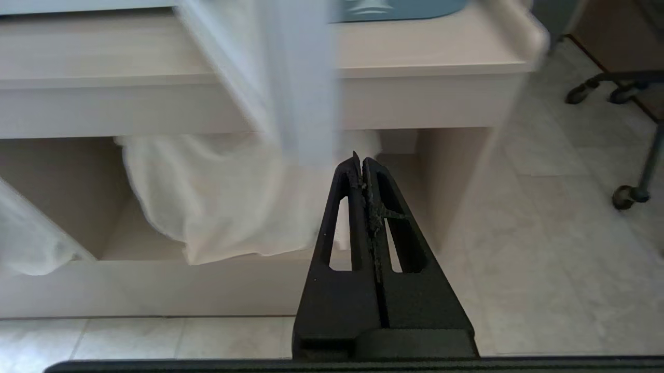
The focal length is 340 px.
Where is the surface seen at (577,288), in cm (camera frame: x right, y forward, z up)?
(78.9, 107.6, -33.1)

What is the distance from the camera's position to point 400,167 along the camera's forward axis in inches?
36.97

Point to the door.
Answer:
[296,77]

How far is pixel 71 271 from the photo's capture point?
0.824 metres

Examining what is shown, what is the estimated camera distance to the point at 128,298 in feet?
3.125

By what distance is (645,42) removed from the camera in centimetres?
149.7

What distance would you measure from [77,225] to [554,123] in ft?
5.776

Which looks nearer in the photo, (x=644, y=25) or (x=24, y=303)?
(x=24, y=303)

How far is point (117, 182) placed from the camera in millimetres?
855

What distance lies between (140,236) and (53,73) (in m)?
0.509

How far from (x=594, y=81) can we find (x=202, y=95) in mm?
1737

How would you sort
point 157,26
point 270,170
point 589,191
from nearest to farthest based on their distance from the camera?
point 157,26
point 270,170
point 589,191

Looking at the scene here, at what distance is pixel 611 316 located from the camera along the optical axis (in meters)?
1.023

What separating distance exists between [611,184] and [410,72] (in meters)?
1.345

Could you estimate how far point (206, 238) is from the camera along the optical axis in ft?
2.520

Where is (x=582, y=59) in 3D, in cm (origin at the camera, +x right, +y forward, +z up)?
(129.2, 172.8, 66.0)

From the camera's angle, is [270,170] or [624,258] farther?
[624,258]

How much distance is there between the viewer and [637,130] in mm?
1442
